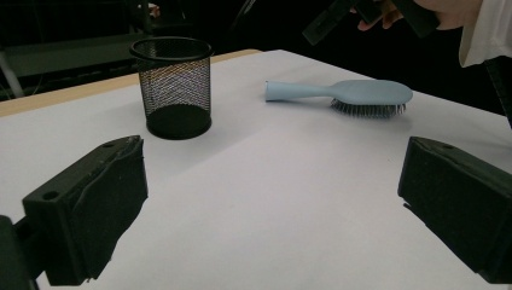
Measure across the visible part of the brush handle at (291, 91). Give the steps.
Physical span ≈ 9.4 cm
Edge pixels: (266, 91), (327, 91)
Span in the image = 327 − 266 = 61 px
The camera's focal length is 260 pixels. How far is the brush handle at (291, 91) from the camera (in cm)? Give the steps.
Distance = focal length × physical span ÷ span in the image = 260 × 9.4 ÷ 61 = 40.1 cm
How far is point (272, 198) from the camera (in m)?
0.249
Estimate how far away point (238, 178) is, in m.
0.270
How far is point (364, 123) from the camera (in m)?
0.392
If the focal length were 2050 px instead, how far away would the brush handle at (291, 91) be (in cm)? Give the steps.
Distance = focal length × physical span ÷ span in the image = 2050 × 9.4 ÷ 61 = 315.9 cm
